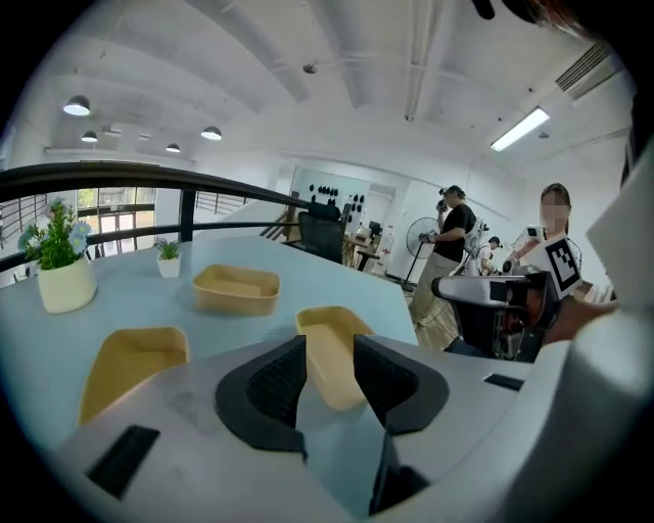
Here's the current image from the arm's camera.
**Question:** Of point x=428, y=387 and point x=448, y=140, which has the smaller depth?
**Answer:** point x=428, y=387

**Question:** Depth order question: does point x=361, y=352 come after point x=361, y=130 going away from the camera? Yes or no?
**Answer:** No

**Question:** Calculate the distance from point x=211, y=303 to point x=413, y=168. (Unit: metres) Number only.
**Answer:** 3.49

**Question:** At what distance from the camera does point x=211, y=303 appear? (Unit: metres) Number only.
**Answer:** 0.22

**Question:** Where along the depth axis is point x=413, y=168, counting from the camera? (Unit: metres) Number only.
**Answer:** 2.54

**Question:** So how far away from us is point x=419, y=172 in this picture? (Unit: metres) Number only.
**Answer:** 2.52

**Question:** How far apart, point to point, are point x=428, y=387 and point x=448, y=140? (Unit: metres) Number only.
**Answer:** 3.93

**Question:** I'm wondering how far point x=361, y=352 is from point x=361, y=130. (Unit: metres) Number only.
**Answer:** 3.85

